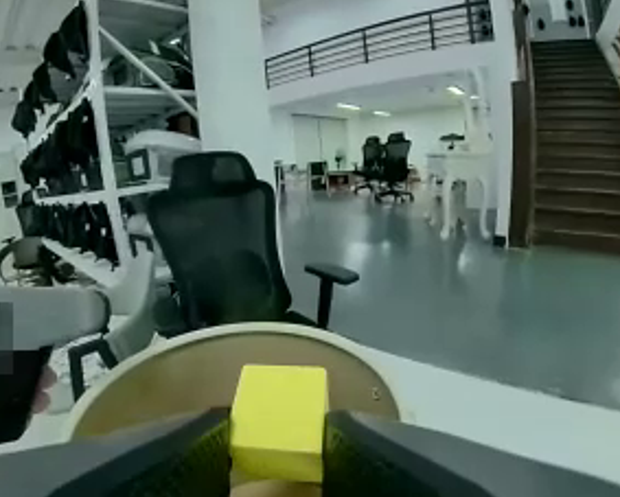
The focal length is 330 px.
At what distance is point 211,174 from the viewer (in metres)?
1.20

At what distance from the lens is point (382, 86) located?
5.50 metres

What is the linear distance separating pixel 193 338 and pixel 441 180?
3.04m

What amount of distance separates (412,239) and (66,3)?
4026mm

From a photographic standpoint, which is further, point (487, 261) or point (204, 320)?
point (487, 261)

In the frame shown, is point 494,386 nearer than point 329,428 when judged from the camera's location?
No

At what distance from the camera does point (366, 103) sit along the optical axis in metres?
5.95

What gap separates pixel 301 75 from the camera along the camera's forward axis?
6346mm

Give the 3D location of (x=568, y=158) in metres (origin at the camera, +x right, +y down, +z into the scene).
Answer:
(2.335, -0.802, 2.549)

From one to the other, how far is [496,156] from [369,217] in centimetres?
168.6

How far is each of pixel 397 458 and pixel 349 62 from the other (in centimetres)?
677.2

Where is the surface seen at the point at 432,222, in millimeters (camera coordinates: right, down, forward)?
(1263, -270, 3321)

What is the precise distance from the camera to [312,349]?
0.22 metres

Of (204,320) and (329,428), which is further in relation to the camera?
(204,320)

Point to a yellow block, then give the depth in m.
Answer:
(283, 423), 0.106 m

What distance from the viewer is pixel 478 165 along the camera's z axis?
2.56 m

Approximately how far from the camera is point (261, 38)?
132.4cm

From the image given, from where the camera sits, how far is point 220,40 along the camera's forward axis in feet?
3.97
